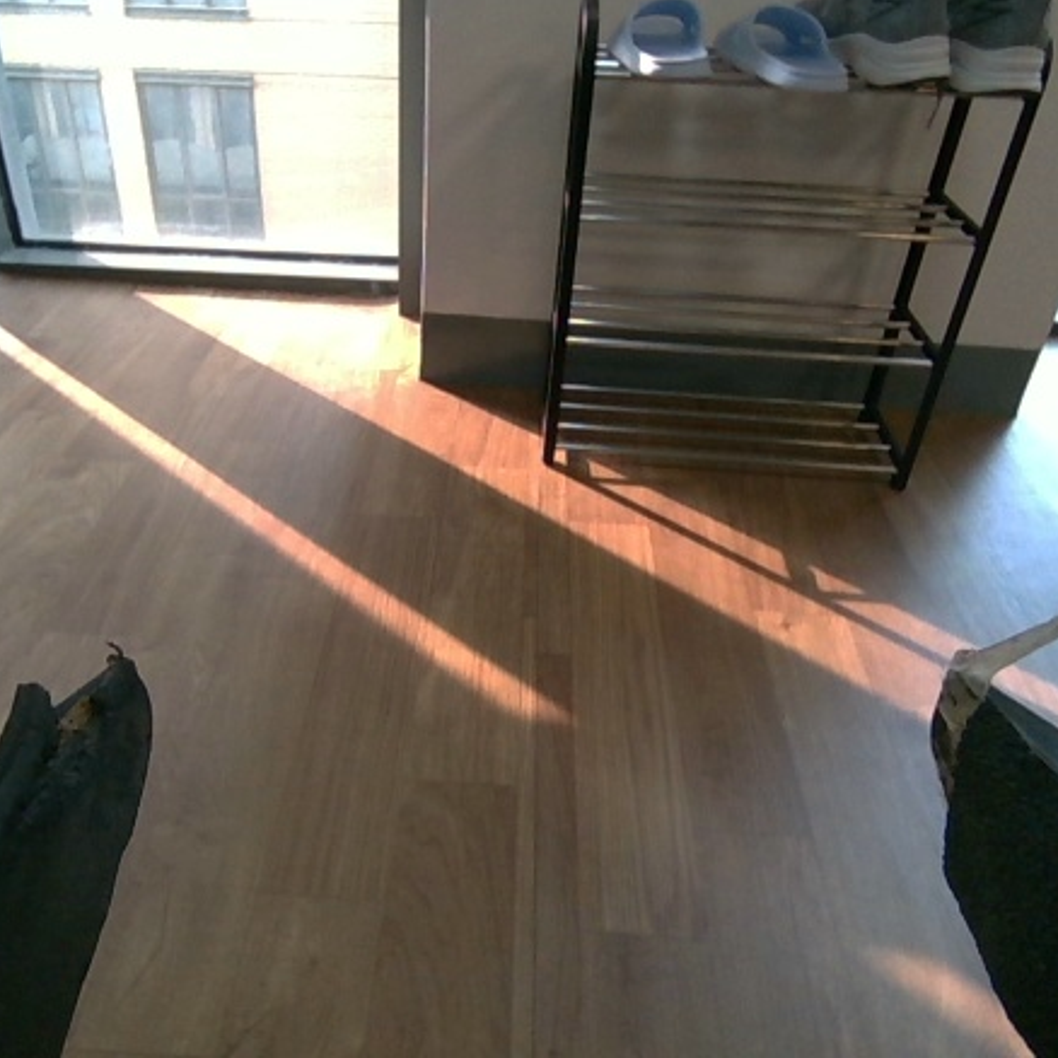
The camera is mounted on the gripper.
> If you swept your gaze across the photo from one side edge to the other, which edge, left or right, should you start from to reach the shoe rack near (836,440) as early as possible?
Right.
> With sorted(objs, key=lambda o: o.x), would the light blue slipper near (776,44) appear before or after a detection at the image's centre column?
After.
